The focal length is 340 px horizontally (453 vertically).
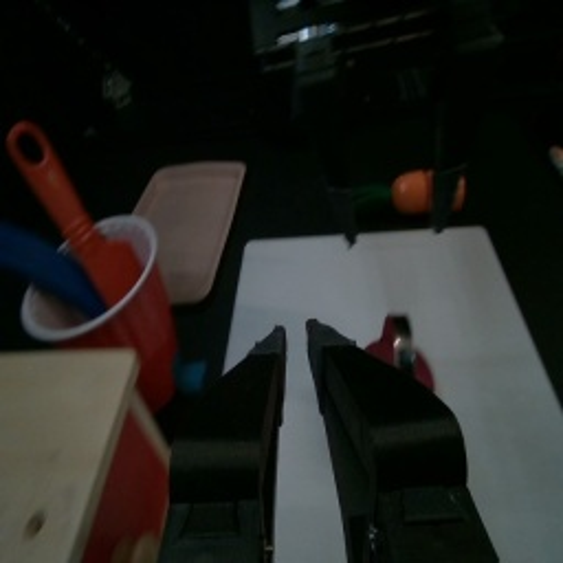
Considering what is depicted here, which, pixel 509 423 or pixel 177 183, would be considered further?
pixel 177 183

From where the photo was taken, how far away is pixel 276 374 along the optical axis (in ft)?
0.34

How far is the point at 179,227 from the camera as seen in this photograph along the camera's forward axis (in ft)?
1.45

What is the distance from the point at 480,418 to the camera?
0.26 metres

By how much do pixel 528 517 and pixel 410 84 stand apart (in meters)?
0.48

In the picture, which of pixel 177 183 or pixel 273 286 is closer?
pixel 273 286

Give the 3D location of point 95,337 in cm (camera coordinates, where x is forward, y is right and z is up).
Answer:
(22.0, -12.2, -2.5)

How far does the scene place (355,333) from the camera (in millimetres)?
317

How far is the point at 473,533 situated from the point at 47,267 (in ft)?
0.91

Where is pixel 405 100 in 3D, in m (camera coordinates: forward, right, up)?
(0.529, 0.189, 0.217)

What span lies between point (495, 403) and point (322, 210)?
0.24 metres

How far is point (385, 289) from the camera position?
0.34 m

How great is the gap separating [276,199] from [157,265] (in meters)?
0.23

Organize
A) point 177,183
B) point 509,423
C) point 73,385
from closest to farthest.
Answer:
point 73,385
point 509,423
point 177,183

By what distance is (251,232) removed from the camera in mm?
419

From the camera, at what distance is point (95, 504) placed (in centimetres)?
15.7

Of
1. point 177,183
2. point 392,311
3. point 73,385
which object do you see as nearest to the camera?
point 73,385

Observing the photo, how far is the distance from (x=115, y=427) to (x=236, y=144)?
432 millimetres

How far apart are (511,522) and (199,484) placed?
0.779 feet

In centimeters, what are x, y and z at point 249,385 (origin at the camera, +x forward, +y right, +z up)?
(9.3, -0.9, -2.0)

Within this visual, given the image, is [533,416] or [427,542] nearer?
[427,542]

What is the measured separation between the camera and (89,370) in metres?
0.20

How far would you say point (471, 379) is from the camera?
10.90 inches
